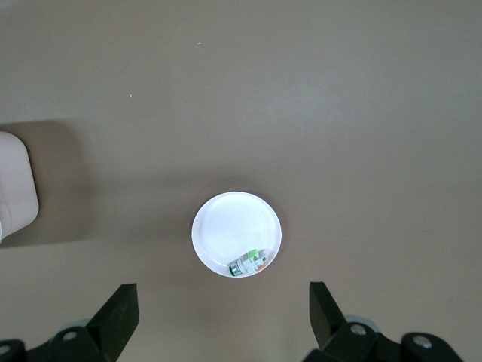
To lose sight of the box at (15, 188) as quickly as possible by panning, which way should the camera go, right or left?
right
Which way should I slide the crop box to centre the box at (15, 188), left or right?
left
